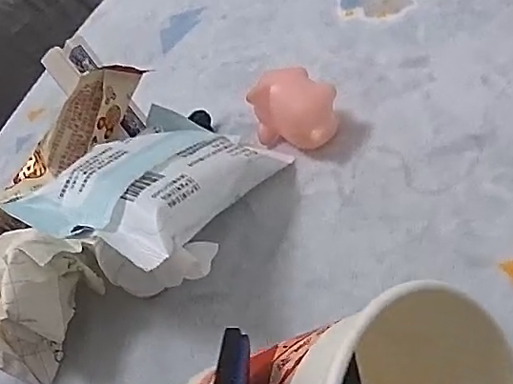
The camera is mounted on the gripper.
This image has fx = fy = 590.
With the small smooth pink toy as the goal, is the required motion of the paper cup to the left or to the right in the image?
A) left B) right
A) left
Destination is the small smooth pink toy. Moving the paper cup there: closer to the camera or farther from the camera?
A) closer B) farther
B) farther
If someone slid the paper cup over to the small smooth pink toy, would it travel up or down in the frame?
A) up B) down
A) up
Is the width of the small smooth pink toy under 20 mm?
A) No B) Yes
A) No
